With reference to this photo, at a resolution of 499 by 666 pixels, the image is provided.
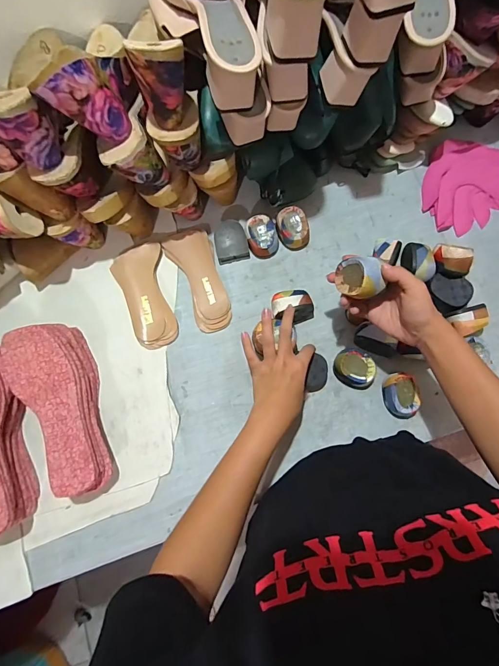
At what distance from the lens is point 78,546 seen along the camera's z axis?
538mm

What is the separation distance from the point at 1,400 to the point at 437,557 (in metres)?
0.562

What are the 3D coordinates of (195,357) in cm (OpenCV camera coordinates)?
(-8.1, 3.7, 58.5)

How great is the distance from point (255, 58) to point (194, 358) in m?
0.394

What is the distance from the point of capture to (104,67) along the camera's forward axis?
446mm

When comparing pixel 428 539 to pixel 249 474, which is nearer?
pixel 428 539

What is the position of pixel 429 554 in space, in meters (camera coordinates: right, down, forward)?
(0.103, 0.126, 0.203)

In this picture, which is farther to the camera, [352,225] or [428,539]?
[352,225]

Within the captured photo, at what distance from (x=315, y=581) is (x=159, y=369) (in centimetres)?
42.6

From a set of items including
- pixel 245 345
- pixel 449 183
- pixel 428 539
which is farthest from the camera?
pixel 449 183

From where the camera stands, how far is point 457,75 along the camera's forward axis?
46.3 cm

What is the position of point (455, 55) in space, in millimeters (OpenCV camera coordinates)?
(268, -360, 447)

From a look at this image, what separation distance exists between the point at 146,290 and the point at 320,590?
49.3cm

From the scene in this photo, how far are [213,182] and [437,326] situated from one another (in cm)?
34.5

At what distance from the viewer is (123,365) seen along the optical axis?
1.941 feet

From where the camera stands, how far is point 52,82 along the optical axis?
1.206ft

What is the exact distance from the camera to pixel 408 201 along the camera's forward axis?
59.6 centimetres

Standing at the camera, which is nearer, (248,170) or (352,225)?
(248,170)

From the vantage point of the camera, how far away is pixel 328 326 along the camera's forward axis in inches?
22.53

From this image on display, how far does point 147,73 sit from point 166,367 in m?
0.377

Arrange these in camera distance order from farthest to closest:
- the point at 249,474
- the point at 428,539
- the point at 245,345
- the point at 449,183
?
the point at 449,183, the point at 245,345, the point at 249,474, the point at 428,539

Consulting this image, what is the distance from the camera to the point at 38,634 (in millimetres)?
1247

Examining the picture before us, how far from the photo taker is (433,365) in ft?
1.329
